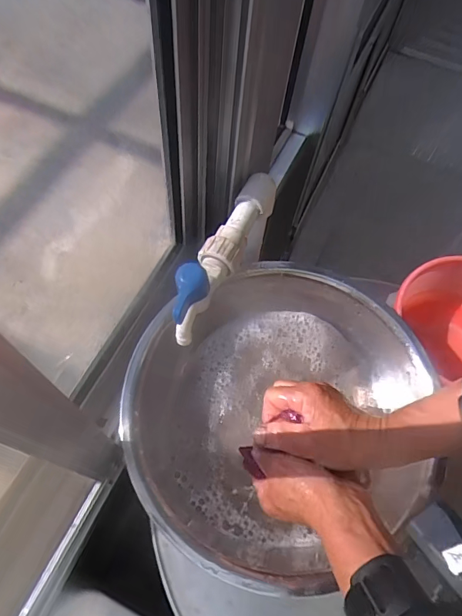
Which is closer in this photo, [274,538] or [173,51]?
[173,51]

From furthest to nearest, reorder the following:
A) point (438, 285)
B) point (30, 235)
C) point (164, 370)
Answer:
point (30, 235) > point (438, 285) > point (164, 370)

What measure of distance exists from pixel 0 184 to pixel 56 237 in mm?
289

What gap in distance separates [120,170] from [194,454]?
1360 mm

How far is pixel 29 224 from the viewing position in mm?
1447

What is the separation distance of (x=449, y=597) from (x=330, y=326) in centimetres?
32.4

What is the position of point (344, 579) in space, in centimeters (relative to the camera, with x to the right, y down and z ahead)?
(7.8, 18.7, 28.7)

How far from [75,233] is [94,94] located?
1.901ft

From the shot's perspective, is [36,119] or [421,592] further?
[36,119]

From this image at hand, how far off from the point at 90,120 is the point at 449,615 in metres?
1.861

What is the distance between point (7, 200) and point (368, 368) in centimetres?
142.6

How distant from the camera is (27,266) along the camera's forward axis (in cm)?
131.1

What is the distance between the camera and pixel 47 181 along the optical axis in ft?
5.044

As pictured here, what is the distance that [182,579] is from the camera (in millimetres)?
434

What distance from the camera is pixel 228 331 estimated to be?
537 mm

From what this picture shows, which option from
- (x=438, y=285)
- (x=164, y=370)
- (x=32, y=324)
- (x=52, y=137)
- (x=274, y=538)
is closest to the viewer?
(x=274, y=538)

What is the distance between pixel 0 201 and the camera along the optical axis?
1.459 m

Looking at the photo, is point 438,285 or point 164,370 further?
point 438,285

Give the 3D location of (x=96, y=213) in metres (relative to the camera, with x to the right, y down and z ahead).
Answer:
(-0.483, -0.341, 1.503)

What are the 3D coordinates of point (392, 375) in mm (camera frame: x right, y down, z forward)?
(193, 81, 500)

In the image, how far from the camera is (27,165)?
1.547 metres

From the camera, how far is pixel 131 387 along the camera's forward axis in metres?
0.429

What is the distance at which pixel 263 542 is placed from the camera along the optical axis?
1.400ft
